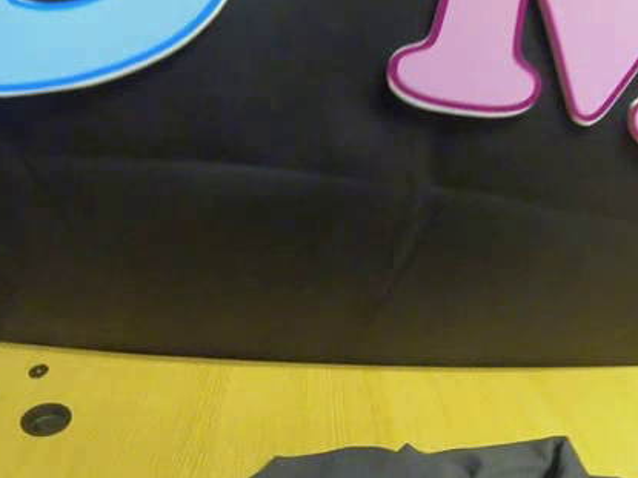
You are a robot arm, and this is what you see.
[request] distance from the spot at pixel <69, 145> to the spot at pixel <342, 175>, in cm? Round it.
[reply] 19 centimetres.
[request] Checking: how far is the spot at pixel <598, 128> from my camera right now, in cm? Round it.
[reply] 32 centimetres.
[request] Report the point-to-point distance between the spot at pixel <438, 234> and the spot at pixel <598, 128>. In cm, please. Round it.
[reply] 16 centimetres.
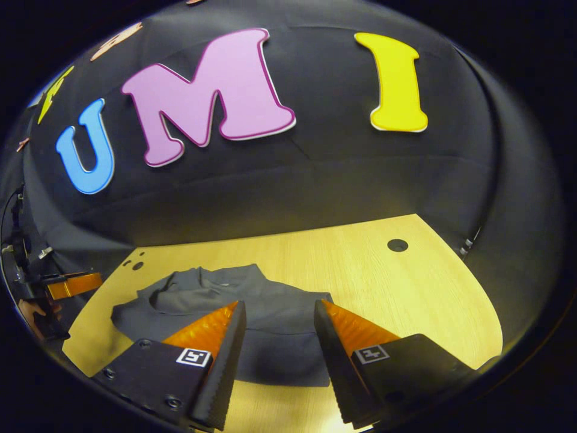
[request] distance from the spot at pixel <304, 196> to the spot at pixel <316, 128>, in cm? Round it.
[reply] 19 centimetres.
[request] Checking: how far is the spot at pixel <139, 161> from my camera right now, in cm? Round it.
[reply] 35 centimetres.
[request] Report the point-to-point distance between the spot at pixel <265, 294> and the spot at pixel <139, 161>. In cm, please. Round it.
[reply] 47 centimetres.
